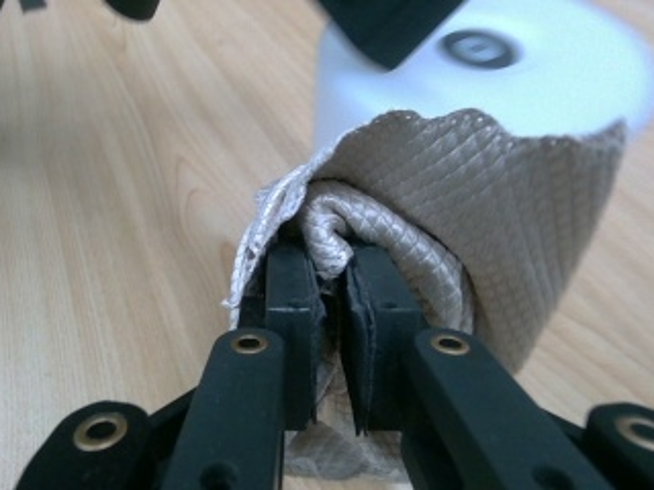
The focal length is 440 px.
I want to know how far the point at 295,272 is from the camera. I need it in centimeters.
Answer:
8.8 centimeters.
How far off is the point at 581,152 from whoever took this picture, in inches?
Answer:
3.0 inches.
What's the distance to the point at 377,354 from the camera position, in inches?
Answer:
3.0 inches.
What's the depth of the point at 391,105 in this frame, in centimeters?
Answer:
10.2 centimeters.
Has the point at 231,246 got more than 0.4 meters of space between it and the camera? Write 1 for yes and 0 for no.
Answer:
0
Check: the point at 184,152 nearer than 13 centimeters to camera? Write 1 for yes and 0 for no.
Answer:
0
